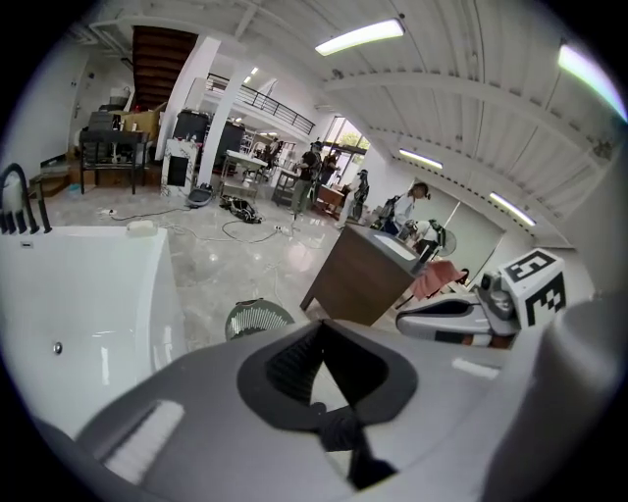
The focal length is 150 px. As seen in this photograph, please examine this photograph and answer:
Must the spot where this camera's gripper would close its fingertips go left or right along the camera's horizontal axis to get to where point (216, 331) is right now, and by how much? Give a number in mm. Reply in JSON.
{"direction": "left", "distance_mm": 569}

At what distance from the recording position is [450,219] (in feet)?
12.16

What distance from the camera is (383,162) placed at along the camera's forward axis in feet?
16.20

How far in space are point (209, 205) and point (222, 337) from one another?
1891mm

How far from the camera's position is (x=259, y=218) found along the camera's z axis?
208.8 cm

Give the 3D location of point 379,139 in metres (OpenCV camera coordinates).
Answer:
(1.943, -3.452, 3.796)

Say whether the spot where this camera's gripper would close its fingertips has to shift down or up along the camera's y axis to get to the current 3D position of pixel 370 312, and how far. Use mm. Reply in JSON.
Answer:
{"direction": "down", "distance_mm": 269}

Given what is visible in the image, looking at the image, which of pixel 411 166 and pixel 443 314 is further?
pixel 411 166

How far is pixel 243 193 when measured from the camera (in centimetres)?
242.3

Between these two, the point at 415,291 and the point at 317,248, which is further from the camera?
the point at 317,248

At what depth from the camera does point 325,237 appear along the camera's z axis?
260.9 centimetres

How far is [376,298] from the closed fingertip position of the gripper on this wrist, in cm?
66.9

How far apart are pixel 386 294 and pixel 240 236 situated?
1513 millimetres

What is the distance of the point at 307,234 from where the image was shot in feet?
7.83

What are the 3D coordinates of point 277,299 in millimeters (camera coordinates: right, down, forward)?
(-300, 376, 1071)

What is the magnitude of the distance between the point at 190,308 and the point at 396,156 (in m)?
6.37

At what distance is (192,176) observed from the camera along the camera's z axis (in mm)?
1631

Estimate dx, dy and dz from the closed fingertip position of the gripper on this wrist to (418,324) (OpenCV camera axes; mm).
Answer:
(107, 31, 29)

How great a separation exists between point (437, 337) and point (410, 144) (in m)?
4.59

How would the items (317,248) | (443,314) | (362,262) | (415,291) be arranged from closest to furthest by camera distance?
(443,314) → (362,262) → (415,291) → (317,248)

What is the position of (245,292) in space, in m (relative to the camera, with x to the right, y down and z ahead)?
(-0.515, 0.310, 0.994)

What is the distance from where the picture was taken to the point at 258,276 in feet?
3.88

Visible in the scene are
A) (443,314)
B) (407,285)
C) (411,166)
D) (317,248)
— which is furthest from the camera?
(411,166)

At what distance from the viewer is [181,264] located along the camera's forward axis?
890 mm

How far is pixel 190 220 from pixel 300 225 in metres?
1.71

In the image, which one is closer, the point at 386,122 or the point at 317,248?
the point at 317,248

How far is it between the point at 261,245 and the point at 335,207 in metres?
2.93
